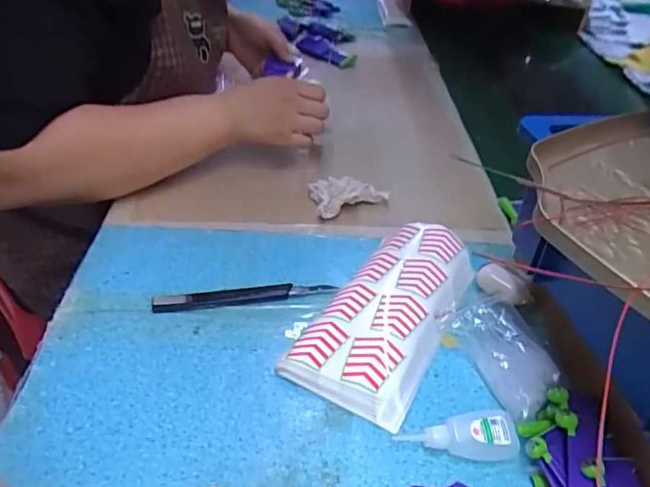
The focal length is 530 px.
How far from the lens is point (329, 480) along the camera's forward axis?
354 mm

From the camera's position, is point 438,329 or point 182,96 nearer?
point 438,329

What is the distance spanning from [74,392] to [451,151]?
2.060ft

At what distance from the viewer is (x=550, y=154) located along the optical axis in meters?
0.362

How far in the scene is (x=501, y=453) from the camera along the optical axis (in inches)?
14.37

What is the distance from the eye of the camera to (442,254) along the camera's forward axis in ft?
1.647

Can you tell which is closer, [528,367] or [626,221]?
[626,221]

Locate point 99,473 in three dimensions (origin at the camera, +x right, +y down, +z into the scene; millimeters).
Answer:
(-147, 152, 349)

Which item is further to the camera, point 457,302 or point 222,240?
point 222,240

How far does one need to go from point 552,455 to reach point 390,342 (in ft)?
0.462

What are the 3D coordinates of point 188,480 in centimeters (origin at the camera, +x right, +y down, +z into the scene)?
(-9.0, 15.7, 34.8)

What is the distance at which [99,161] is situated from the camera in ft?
1.869

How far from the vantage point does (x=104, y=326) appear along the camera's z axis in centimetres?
44.6

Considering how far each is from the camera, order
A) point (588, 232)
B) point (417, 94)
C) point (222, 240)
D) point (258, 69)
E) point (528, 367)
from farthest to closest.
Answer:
point (417, 94) > point (258, 69) > point (222, 240) > point (528, 367) > point (588, 232)

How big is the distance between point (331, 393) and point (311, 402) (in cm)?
1.7

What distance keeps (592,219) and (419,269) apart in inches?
7.66

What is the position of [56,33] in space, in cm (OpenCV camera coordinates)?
(-23.8, -18.6, 49.7)

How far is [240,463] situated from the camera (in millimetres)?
360

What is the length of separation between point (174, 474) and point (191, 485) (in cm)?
1.4

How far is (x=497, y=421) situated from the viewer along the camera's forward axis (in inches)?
14.60

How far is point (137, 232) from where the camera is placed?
547mm

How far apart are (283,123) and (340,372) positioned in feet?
1.110

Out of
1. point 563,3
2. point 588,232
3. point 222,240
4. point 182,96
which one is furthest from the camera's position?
point 563,3
